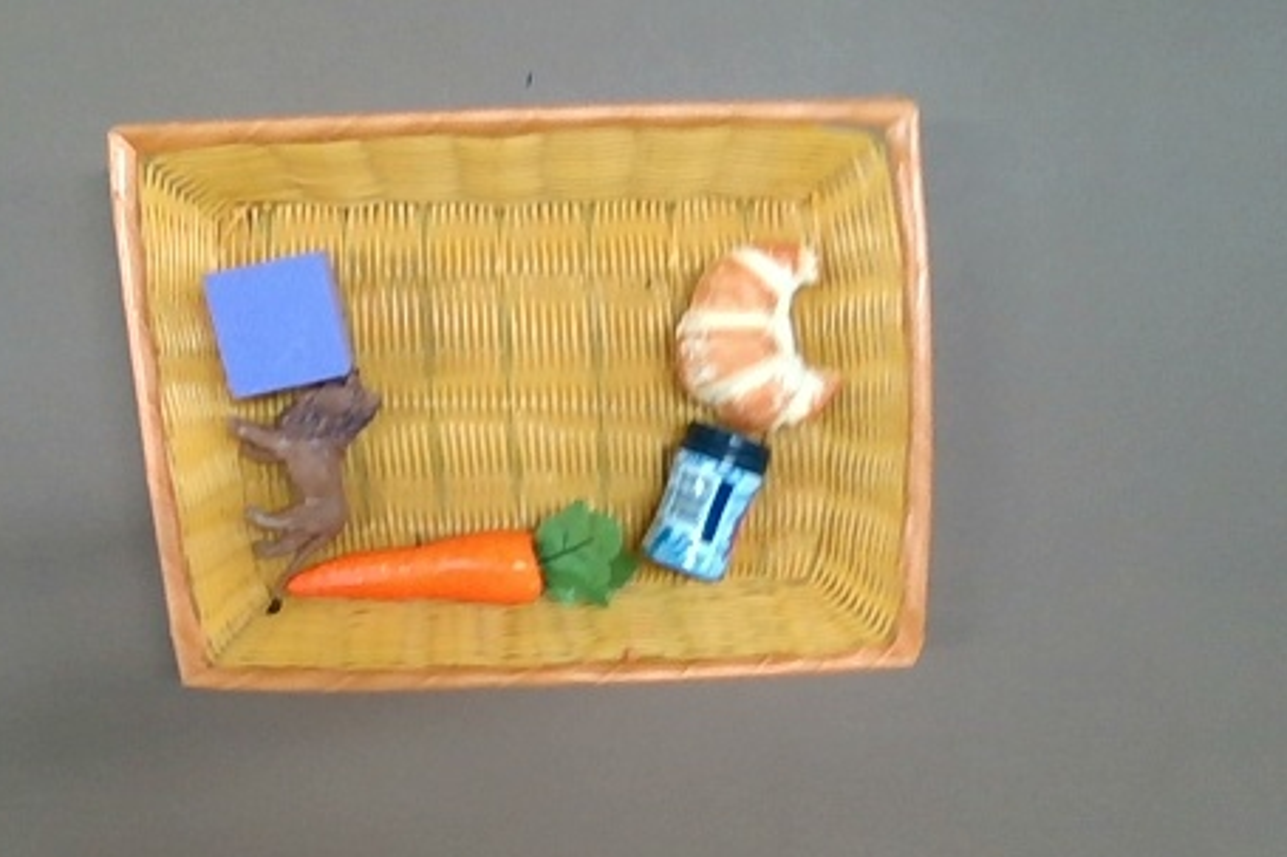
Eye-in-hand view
The span of the yellow basket at (521, 255) from edge to edge is 39.2 cm.
The breadth of the purple cube at (275, 312) is about 6.3 cm.
The range from the camera to the yellow basket at (521, 255) is 59.2 cm.
From where the picture was taken, the purple cube at (275, 312) is about 53.2 cm away.
